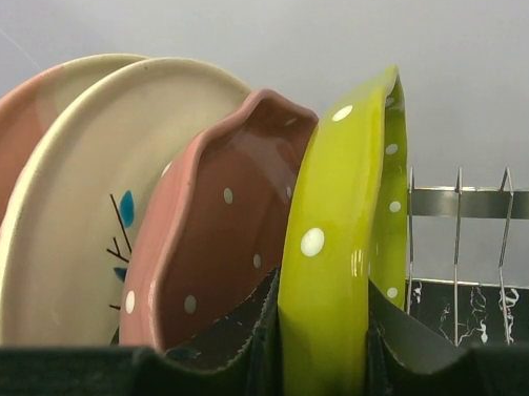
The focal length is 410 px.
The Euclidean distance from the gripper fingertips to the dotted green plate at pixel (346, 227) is 5.1 cm.
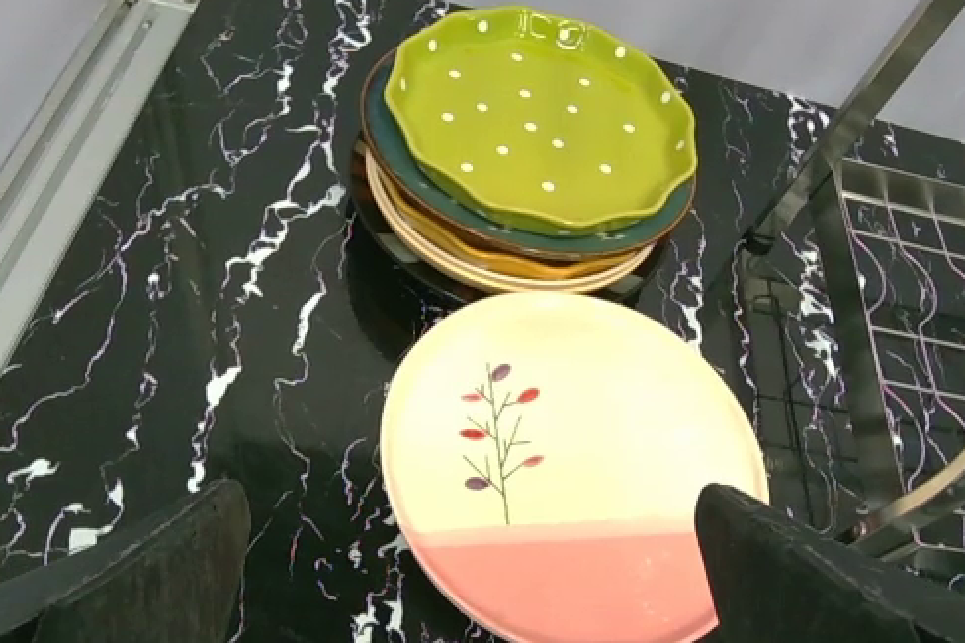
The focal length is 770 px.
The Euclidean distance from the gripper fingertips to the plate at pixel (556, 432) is 27.8 cm.
